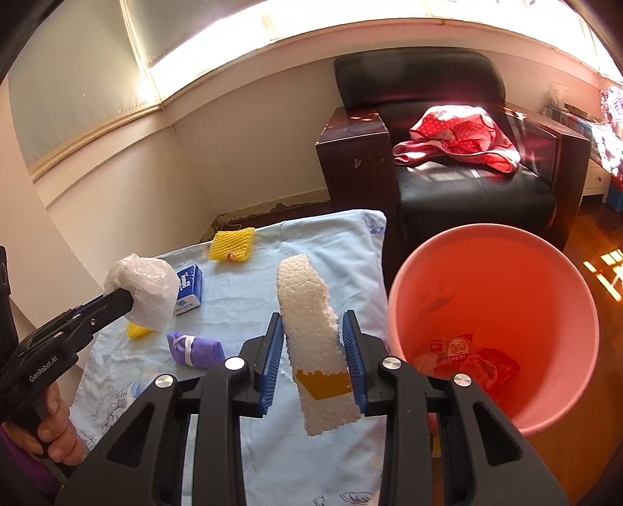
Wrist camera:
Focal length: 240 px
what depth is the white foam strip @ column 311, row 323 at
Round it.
It's roughly 11 centimeters from the lens.
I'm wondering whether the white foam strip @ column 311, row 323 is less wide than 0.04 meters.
yep
